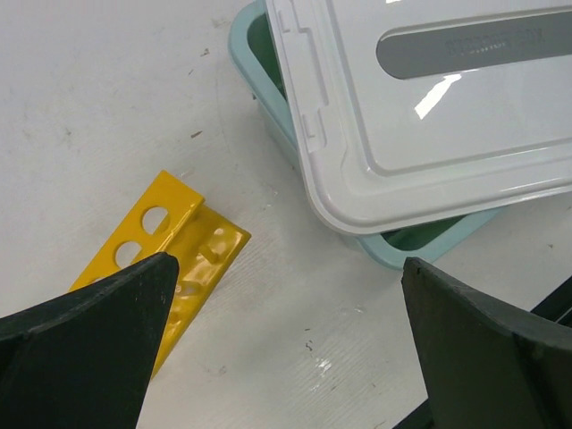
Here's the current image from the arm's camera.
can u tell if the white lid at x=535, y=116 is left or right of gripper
right
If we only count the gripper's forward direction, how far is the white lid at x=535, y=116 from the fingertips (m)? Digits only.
0.130
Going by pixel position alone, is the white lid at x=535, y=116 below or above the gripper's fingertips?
above
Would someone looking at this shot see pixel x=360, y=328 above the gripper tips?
no
